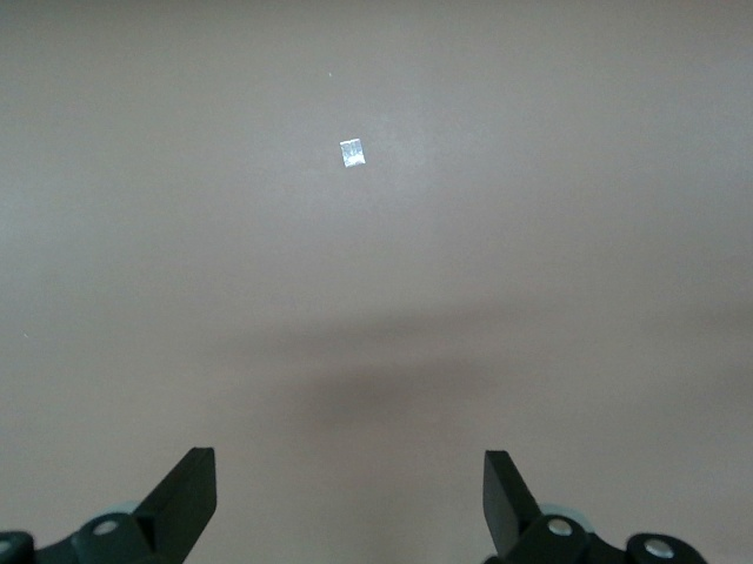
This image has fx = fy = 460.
[request] Ignoring left-right and up-down, how far ahead of the fingers along the gripper's axis is the small pale scrap, in mm? A rough figure will do.
[reply] around 402 mm
[request] How much up-down offset separates the small pale scrap from the TCP's approach line in the tool frame, in mm? A rough figure will do.
[reply] 196 mm up
[request] Left of the end effector or right of it, where's the small pale scrap?
[reply] left
